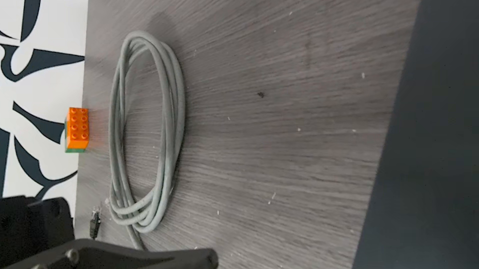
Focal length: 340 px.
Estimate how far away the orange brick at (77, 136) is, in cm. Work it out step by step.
Real size ≈ 7.5 cm
Edge pixels: (77, 108), (77, 152)
Size in pixels = 152 − 108 = 44 px
Distance from the camera = focal length × real size ÷ size in pixels = 340 × 7.5 ÷ 44 = 58.0 cm
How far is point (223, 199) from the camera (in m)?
0.236
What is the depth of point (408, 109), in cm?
10.9
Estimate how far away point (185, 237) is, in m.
0.276
